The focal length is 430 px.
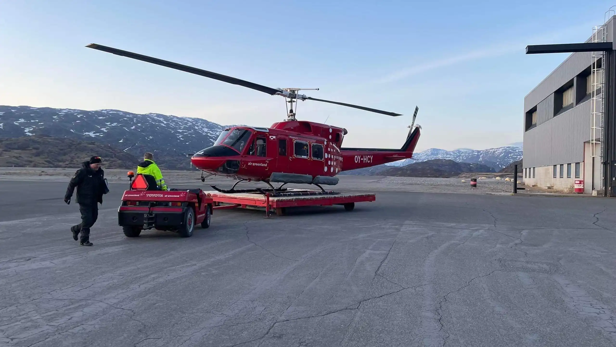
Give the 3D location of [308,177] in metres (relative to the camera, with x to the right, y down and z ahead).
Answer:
(0.00, 0.14, 16.02)

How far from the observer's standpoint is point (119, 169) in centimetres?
7594

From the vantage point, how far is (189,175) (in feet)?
225

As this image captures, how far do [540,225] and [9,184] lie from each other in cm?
3353

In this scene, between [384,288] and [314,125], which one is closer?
[384,288]

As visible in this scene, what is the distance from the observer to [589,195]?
27.6 m

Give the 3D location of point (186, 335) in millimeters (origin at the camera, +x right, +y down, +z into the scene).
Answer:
(-1128, 1502, 3961)

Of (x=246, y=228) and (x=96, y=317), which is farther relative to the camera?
(x=246, y=228)

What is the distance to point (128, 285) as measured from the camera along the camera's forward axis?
5586mm

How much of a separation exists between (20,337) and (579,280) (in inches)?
275

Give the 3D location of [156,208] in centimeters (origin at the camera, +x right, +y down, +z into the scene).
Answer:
(-324, 75, 911)

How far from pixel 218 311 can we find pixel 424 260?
4131mm

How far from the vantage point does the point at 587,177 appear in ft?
94.8

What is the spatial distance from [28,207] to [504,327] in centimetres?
1686

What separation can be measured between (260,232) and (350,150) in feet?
31.1

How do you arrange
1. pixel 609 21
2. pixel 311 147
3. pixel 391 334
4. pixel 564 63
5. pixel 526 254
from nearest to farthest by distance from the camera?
pixel 391 334 < pixel 526 254 < pixel 311 147 < pixel 609 21 < pixel 564 63

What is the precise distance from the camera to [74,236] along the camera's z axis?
863 centimetres

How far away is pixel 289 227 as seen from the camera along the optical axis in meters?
11.3

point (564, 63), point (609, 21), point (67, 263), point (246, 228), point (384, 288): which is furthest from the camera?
point (564, 63)

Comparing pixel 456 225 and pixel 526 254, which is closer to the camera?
pixel 526 254

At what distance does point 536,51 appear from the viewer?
84.0 feet

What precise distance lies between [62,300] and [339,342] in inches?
130

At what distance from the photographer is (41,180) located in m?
38.9
